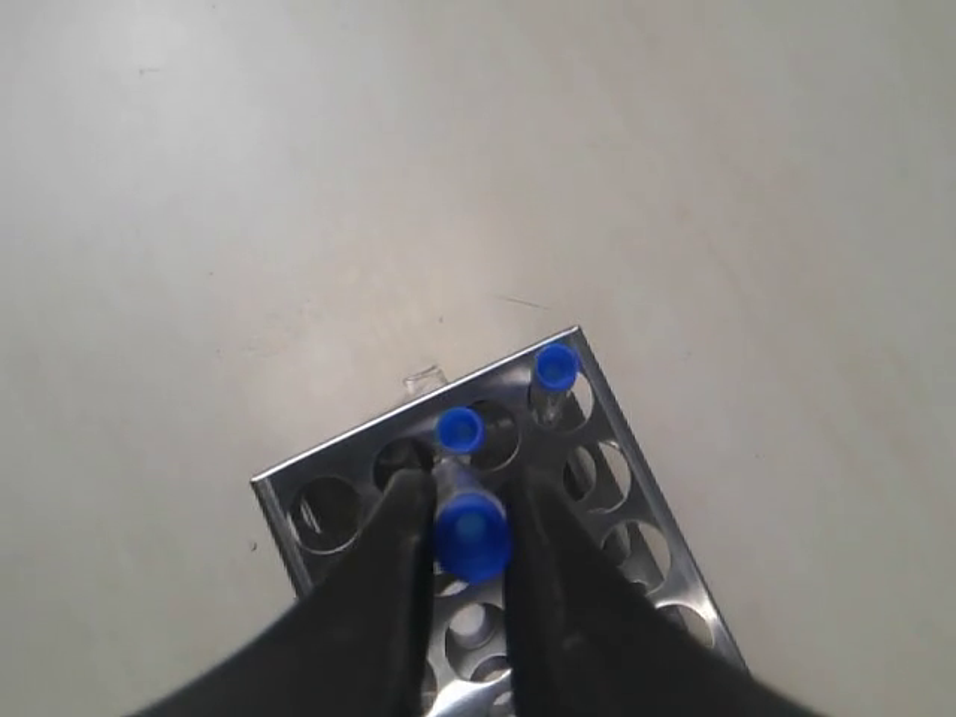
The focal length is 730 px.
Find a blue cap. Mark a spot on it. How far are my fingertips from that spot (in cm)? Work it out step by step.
Where the fingertips would meet: pixel (472, 524), depth ≈ 12.0 cm
Blue cap: pixel (556, 362), depth ≈ 19.4 cm
Ahead = object depth - fingertip depth = 19.4 - 12.0 = 7.4 cm
Right of the fingertips ≈ 2.2 cm
Down from the fingertips ≈ -2.3 cm
Total distance = √(ahead² + right² + down²) = √(7.4² + 2.2² + (-2.3)²) = 8.1 cm
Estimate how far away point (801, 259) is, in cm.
33.9
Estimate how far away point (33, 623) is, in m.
0.275
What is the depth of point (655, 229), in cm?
33.3
